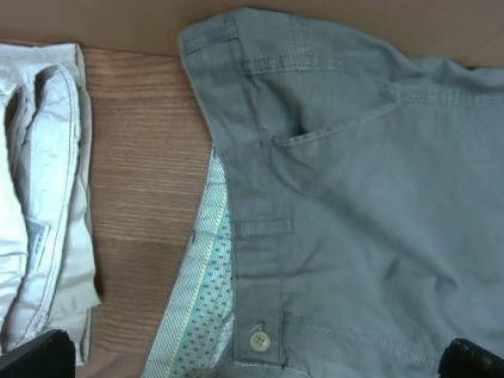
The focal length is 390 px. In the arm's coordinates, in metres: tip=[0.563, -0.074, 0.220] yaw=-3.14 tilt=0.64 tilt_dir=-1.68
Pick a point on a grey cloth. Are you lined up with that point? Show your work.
Grey cloth: at (429, 174)
Going straight down, the gripper lands at: (234, 305)
Offset right in the image: about 0.170 m
Offset up in the image: about 0.115 m
Image right, in the arm's axes = (cos(yaw), sin(yaw)) = (cos(-3.14), sin(-3.14)) = (-1.000, -0.002)
Image up, in the arm's axes = (-sin(yaw), cos(yaw)) = (0.002, -1.000)
Move = offset right * image right + offset up * image up = 0.170 * (-1.000, -0.002) + 0.115 * (0.002, -1.000) = (-0.170, -0.115) m
New position = tip + move = (0.563, -0.074) + (-0.170, -0.115) = (0.393, -0.189) m
Distance to move = sqrt((-0.170)^2 + (-0.115)^2) = 0.205 m
Lined up (within 0.02 m)? 0.205 >= 0.02, so no
